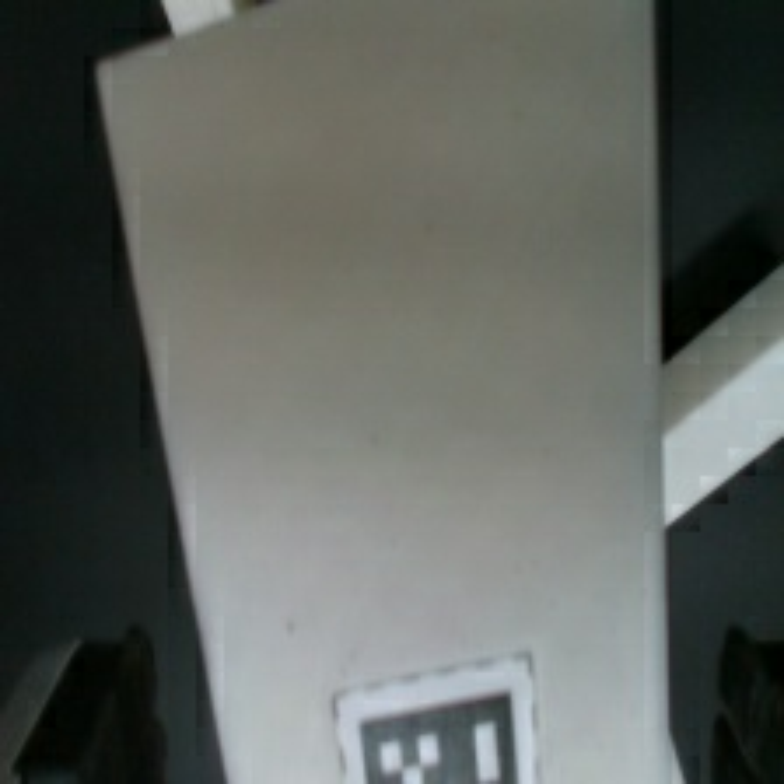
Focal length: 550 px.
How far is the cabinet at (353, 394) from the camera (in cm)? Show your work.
Real span ~ 5.6 cm
Edges: (159, 399), (656, 387)
Apparent span = sqrt((656 - 159)**2 + (399 - 387)**2) = 497 px
Depth = focal length * real span / apparent span = 550 * 5.6 / 497 = 6.2 cm
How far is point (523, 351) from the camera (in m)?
0.06
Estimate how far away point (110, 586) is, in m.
0.27
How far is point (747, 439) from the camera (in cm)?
20.2
